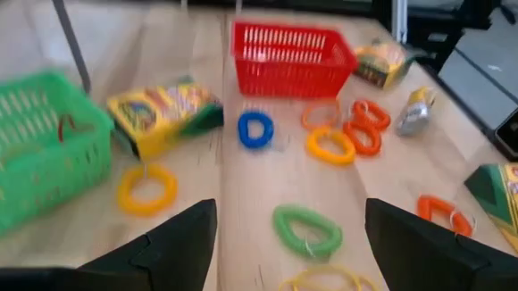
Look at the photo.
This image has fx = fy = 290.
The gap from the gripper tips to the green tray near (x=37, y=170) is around 18.8 cm.
